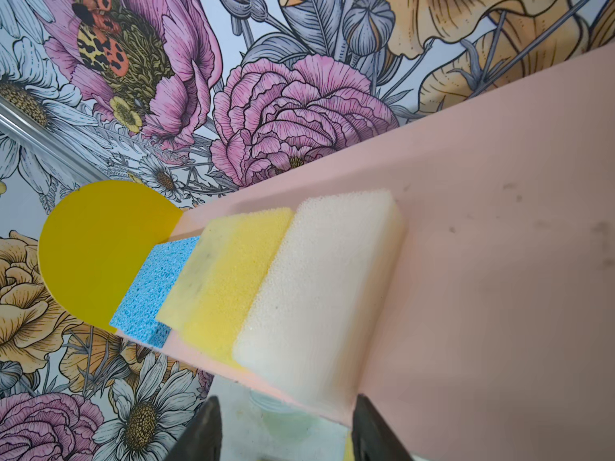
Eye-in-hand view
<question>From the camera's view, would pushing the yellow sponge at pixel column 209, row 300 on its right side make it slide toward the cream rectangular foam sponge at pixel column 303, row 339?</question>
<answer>no</answer>
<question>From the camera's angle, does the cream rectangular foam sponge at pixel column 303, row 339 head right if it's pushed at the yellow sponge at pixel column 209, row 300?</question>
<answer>no</answer>
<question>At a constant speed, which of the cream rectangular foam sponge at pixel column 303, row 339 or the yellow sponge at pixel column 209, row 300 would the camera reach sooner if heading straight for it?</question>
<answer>the cream rectangular foam sponge</answer>
